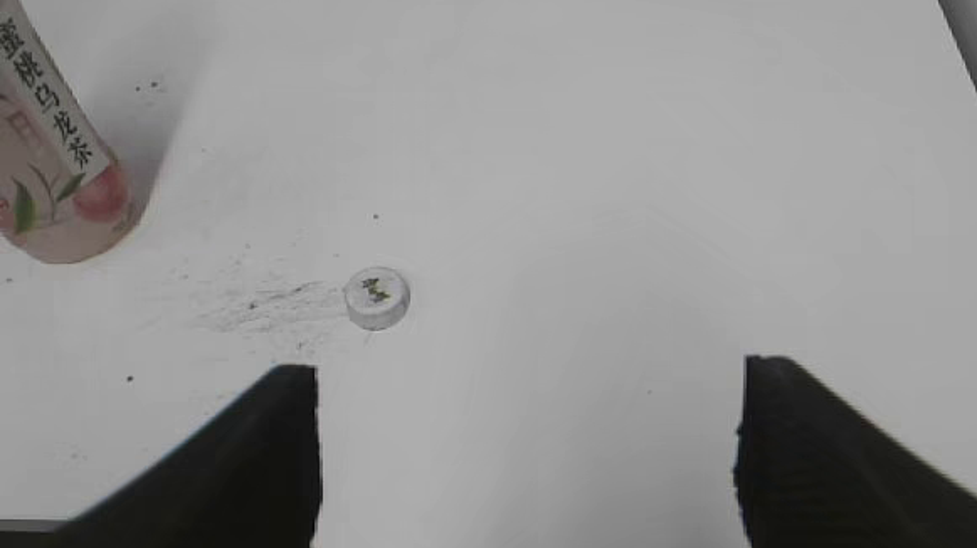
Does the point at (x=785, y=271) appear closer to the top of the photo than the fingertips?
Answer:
yes
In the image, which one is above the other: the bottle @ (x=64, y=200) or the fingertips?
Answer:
the bottle @ (x=64, y=200)
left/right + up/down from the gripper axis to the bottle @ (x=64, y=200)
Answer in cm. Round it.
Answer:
21 centimeters to the left, 7 centimeters down
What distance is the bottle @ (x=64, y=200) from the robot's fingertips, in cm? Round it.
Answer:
35 centimeters
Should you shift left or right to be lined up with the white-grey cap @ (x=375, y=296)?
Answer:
left
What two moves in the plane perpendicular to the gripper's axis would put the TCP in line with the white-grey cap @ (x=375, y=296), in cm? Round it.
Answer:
7 centimeters to the left, 11 centimeters down
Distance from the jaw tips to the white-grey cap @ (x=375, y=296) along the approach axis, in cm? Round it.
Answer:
25 centimeters
